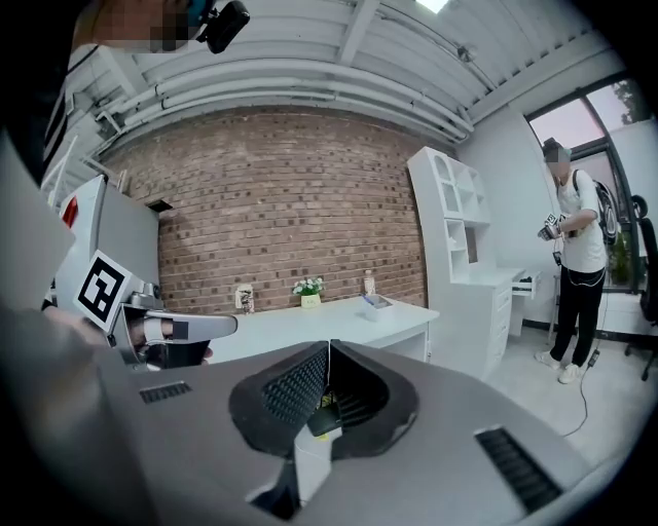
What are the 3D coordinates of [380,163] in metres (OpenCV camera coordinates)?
(0.461, -0.921, 1.243)

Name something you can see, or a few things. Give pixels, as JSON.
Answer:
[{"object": "box", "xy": [375, 303]}]

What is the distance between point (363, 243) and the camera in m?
1.165

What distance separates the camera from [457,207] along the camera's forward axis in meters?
1.079

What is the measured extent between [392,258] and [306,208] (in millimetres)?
781

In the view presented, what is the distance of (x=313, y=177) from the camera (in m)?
1.079

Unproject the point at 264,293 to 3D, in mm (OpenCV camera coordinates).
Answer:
(-435, 192, 975)

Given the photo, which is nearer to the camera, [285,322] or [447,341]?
[285,322]

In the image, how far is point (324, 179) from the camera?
3.613 ft

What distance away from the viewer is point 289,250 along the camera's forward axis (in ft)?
3.362

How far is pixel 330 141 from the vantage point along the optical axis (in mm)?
1126

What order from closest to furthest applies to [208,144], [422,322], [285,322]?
[422,322]
[285,322]
[208,144]

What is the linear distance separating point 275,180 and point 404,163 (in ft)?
4.114

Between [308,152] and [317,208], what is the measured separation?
1.603 ft

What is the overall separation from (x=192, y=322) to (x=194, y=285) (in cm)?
105.9

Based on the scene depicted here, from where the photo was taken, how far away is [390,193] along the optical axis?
125.0 cm

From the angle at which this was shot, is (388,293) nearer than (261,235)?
No

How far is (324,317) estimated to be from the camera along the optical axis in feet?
2.438
